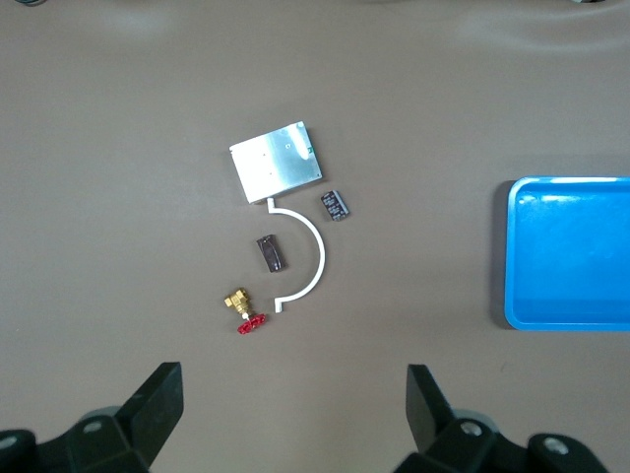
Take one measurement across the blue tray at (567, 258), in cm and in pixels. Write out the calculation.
Actual span ≈ 25.9 cm
Opposite edges: (567, 177), (567, 329)
Apparent span = 329 - 177 = 152 px
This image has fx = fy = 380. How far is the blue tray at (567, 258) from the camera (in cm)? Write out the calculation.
Distance from the camera = focal length × actual span / apparent span = 380 × 25.9 / 152 = 64.8 cm
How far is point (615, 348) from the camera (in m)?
0.684
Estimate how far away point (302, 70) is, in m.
0.662
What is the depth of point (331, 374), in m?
0.689
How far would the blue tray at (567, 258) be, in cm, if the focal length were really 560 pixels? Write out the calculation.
Distance from the camera = focal length × actual span / apparent span = 560 × 25.9 / 152 = 95.4 cm
